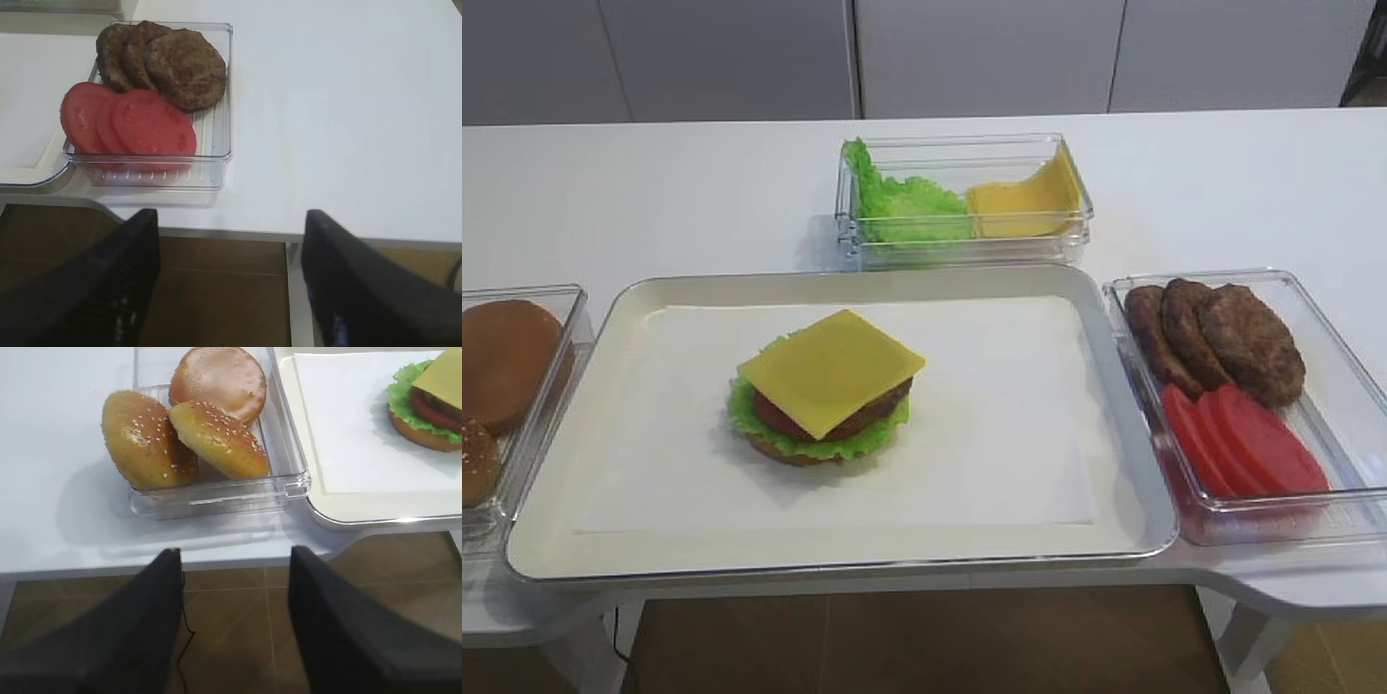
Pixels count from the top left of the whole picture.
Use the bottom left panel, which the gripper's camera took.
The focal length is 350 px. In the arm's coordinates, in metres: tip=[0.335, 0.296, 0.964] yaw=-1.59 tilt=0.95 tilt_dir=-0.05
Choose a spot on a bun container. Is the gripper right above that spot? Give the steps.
Bun container: pixel (216, 495)
Where the gripper would land: (224, 658)
Gap right in the picture ≈ -0.007 m
Gap up in the picture ≈ 0.099 m
Picture right, in the arm's axes = (cos(yaw), sin(yaw)) = (cos(-1.59), sin(-1.59)) = (-0.019, -1.000)
Picture up, in the arm's axes = (-sin(yaw), cos(yaw)) = (1.000, -0.019)
Move = gap right × picture right + gap up × picture up = -0.007 × (-0.019, -1.000) + 0.099 × (1.000, -0.019) = (0.099, 0.005) m
Target = tip + move = (0.335, 0.296) + (0.099, 0.005) = (0.434, 0.301) m
Distance to move = √(0.099² + 0.005²) = 0.099 m
Lined up (within 0.02 m)? 0.099 ≥ 0.02, so no
